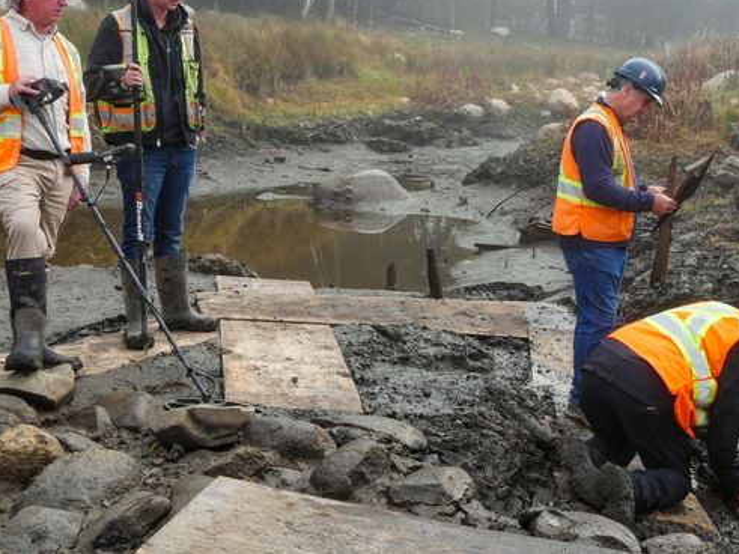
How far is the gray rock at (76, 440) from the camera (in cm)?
339.1
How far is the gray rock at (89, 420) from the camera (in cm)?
361.9
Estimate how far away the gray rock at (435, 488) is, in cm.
323.8
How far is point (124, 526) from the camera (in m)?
2.785
